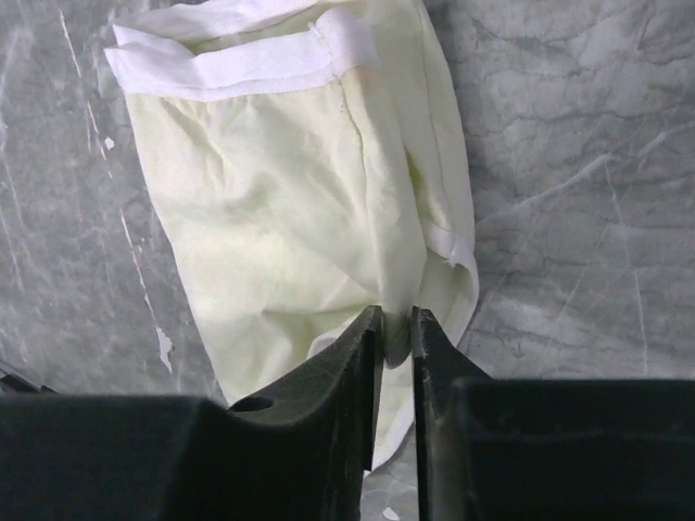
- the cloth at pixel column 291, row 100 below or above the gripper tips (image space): above
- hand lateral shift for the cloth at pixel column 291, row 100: 33 millimetres to the left
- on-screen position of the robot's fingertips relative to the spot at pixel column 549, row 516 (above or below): above
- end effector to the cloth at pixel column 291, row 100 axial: 48 millimetres
